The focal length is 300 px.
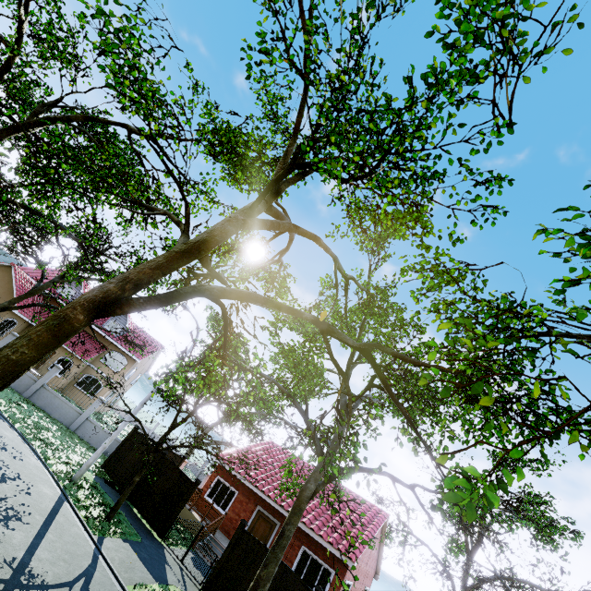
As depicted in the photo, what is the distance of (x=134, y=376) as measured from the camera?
35.9 metres

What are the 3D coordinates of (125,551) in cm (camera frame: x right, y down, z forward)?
(-607, 913, 1052)

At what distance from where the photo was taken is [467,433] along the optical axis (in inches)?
248

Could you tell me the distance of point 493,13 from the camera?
14.3 feet

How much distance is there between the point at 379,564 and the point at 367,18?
2949cm

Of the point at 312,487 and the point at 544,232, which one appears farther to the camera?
the point at 312,487

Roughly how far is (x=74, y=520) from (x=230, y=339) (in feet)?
30.5

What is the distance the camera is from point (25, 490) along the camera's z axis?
9.88 metres

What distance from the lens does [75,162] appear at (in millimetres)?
8523

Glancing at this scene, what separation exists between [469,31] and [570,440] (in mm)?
5171

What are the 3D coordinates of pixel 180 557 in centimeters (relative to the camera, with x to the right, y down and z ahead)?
(-506, 1153, 1302)

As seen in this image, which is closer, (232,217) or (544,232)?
(544,232)

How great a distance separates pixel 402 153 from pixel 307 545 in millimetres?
19159

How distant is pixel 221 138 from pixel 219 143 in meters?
0.24

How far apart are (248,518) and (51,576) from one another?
12.6 meters

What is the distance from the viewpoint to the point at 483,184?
6.23 m

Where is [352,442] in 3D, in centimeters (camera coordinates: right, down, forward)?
(114, 297, 595)

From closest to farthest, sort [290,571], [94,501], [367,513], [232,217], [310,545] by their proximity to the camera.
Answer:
[232,217], [290,571], [94,501], [310,545], [367,513]

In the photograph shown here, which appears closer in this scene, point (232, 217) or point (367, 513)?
point (232, 217)

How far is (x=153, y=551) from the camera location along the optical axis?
11.9 meters

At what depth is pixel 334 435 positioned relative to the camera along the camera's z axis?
1204 cm

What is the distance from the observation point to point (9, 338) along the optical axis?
20.2 m

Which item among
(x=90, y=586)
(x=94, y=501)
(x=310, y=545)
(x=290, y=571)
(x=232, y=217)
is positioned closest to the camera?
(x=232, y=217)
